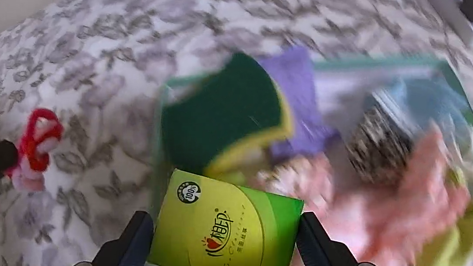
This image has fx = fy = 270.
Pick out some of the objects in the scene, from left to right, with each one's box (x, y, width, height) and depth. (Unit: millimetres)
- green yellow sponge: [161, 53, 133, 124]; 187 mm
- purple cloth: [258, 46, 81, 117]; 212 mm
- light blue cloth: [365, 78, 107, 67]; 170 mm

